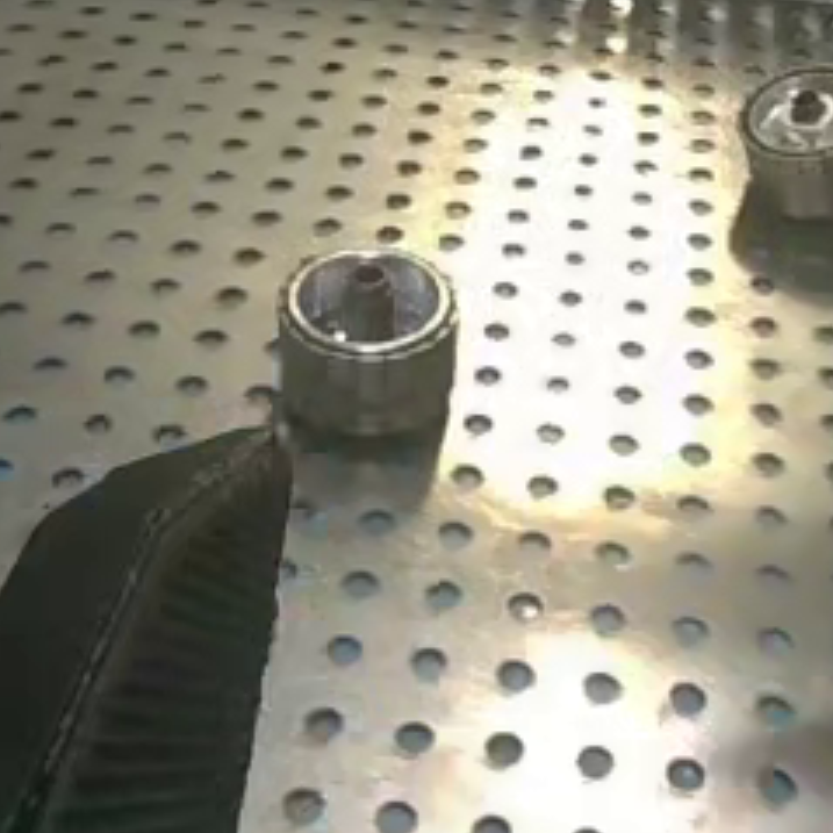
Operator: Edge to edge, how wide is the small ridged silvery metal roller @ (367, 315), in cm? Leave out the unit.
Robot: 3.4
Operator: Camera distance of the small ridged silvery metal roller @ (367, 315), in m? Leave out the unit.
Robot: 0.278
